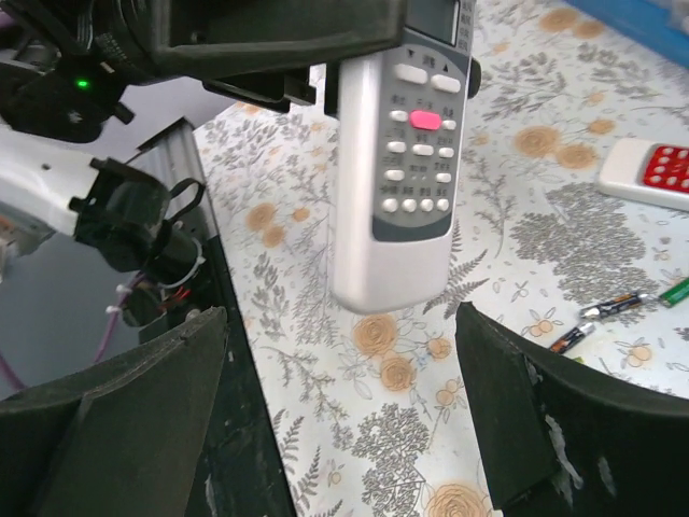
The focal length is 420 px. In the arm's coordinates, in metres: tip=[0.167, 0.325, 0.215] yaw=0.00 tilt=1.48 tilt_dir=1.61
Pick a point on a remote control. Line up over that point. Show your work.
Remote control: at (403, 94)
Going straight down, the gripper lands at: (340, 317)
Offset right in the image ~ 0.039 m
Offset up in the image ~ 0.051 m
Image right, in the arm's axes = (cos(yaw), sin(yaw)) = (cos(0.00), sin(0.00)) = (1.000, 0.000)
Image up, in the arm's axes = (-sin(yaw), cos(yaw)) = (0.000, 1.000)
Move = offset right * image right + offset up * image up = 0.039 * (1.000, 0.000) + 0.051 * (0.000, 1.000) = (0.039, 0.051) m
New position = tip + move = (0.167, 0.325) + (0.039, 0.051) = (0.206, 0.376) m
Distance to move = sqrt(0.039**2 + 0.051**2) = 0.064 m
Lined up before moving (within 0.02 m)? 0.064 >= 0.02, so no
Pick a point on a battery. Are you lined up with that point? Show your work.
Battery: at (630, 301)
Going straight down, the gripper lands at: (340, 317)
Offset right in the image ~ 0.137 m
Offset up in the image ~ 0.075 m
Image right, in the arm's axes = (cos(yaw), sin(yaw)) = (cos(0.00), sin(0.00)) = (1.000, 0.000)
Image up, in the arm's axes = (-sin(yaw), cos(yaw)) = (0.000, 1.000)
Move = offset right * image right + offset up * image up = 0.137 * (1.000, 0.000) + 0.075 * (0.000, 1.000) = (0.137, 0.075) m
New position = tip + move = (0.167, 0.325) + (0.137, 0.075) = (0.304, 0.400) m
Distance to move = sqrt(0.137**2 + 0.075**2) = 0.156 m
Lined up (within 0.02 m)? 0.156 >= 0.02, so no
